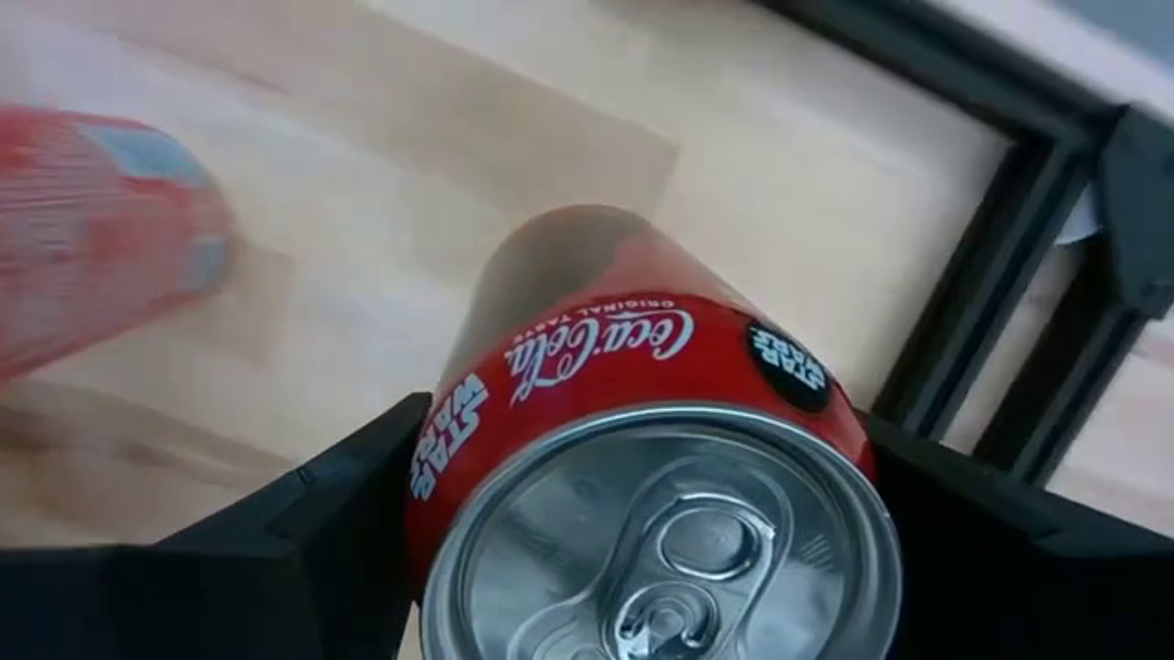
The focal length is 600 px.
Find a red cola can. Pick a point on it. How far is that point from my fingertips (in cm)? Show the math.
Where the fingertips would meet: pixel (641, 428), depth ≈ 10.9 cm
Red cola can: pixel (646, 516), depth ≈ 6.8 cm
Forward = object depth - fingertip depth = 6.8 - 10.9 = -4.1 cm
Right of the fingertips ≈ -0.3 cm
Down from the fingertips ≈ 0.3 cm
Distance = √(forward² + right² + down²) = √((-4.1)² + (-0.3)² + 0.3²) = 4.1 cm
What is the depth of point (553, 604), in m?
0.071
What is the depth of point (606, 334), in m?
0.070
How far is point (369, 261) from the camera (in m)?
0.213
